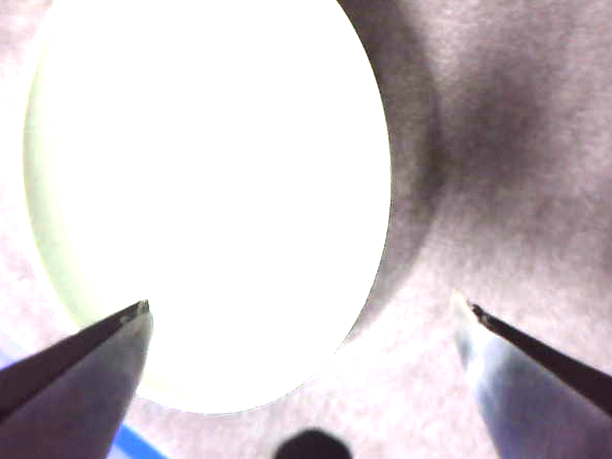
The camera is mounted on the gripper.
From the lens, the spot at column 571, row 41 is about 14.6 cm away.
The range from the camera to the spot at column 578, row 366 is 9.6 cm.
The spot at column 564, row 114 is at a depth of 14.9 cm.
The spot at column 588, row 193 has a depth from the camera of 14.9 cm.
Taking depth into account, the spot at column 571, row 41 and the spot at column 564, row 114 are 2.3 cm apart.
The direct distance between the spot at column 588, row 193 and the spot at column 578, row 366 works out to 7.4 cm.
